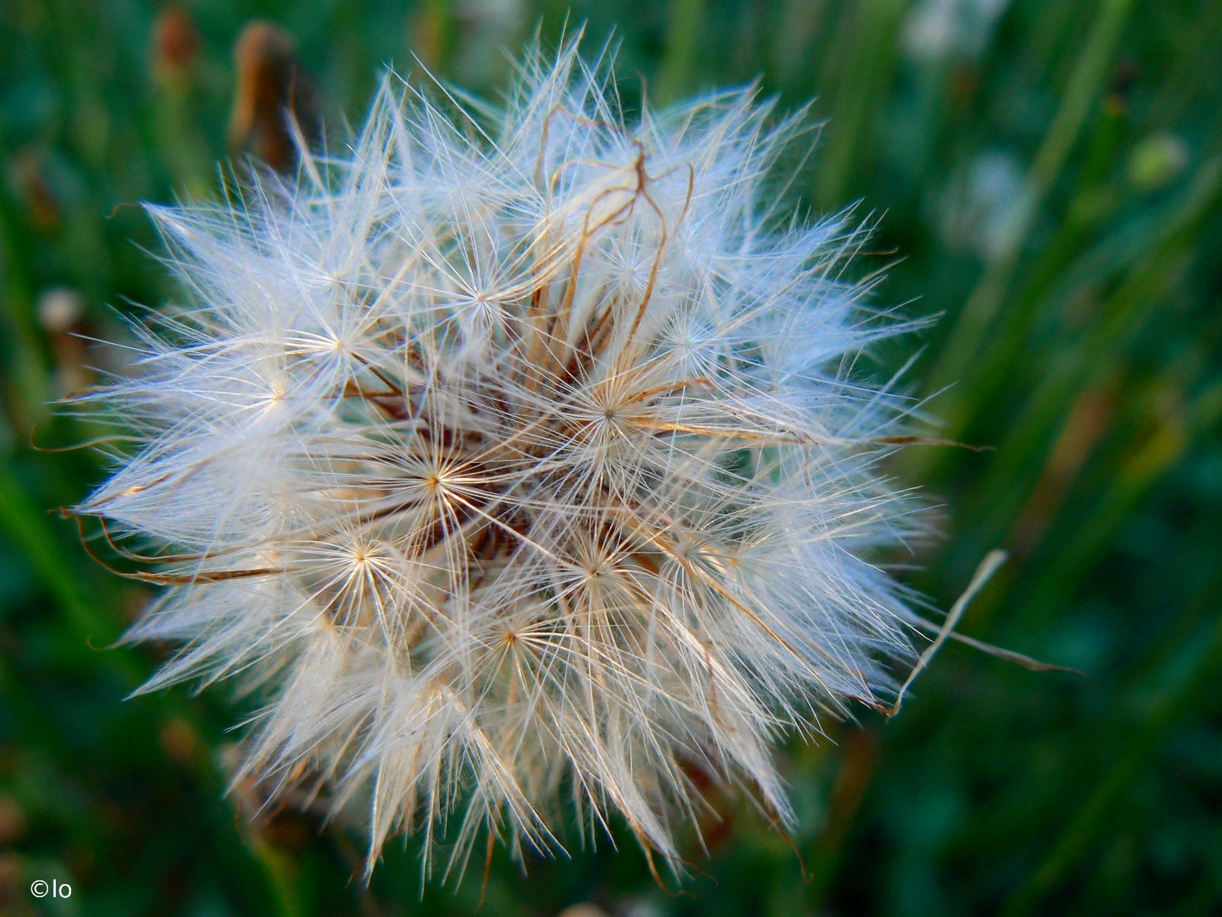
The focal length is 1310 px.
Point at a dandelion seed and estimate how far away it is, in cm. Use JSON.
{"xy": [517, 464], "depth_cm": 5.8}
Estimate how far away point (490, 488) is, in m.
0.059
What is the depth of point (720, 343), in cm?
6.0
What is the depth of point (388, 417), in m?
0.061
